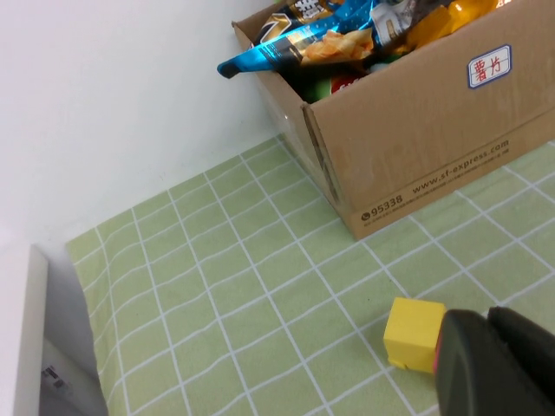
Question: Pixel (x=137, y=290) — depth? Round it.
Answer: 54 centimeters.

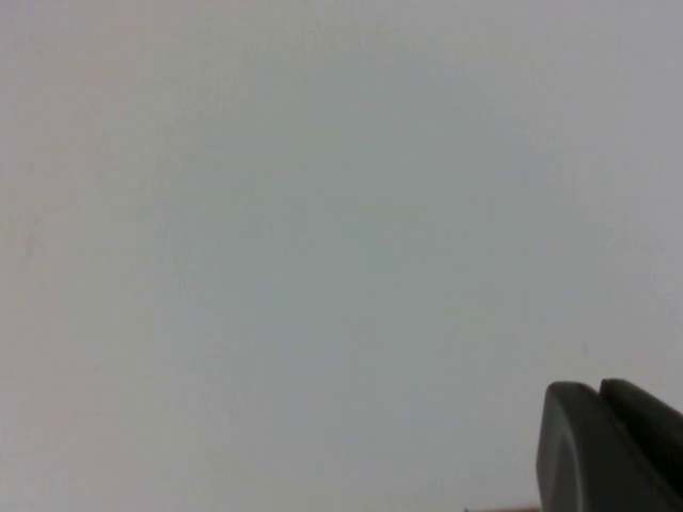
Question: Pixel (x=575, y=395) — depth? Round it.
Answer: 10 centimeters.

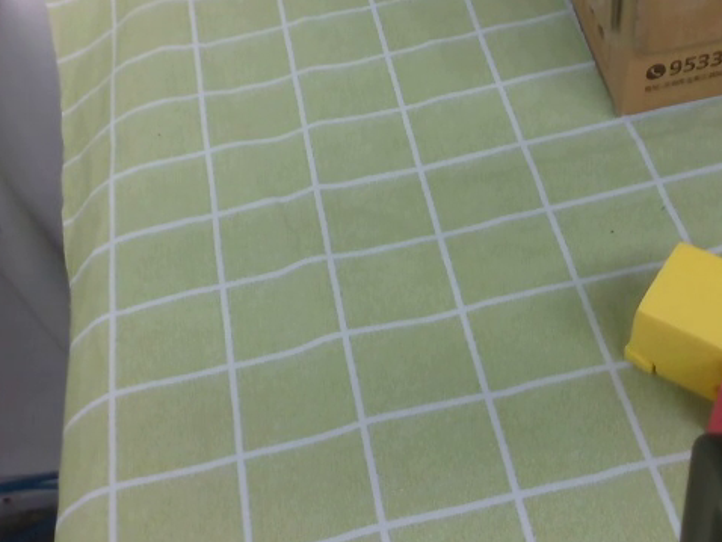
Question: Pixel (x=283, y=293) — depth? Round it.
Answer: 39 centimeters.

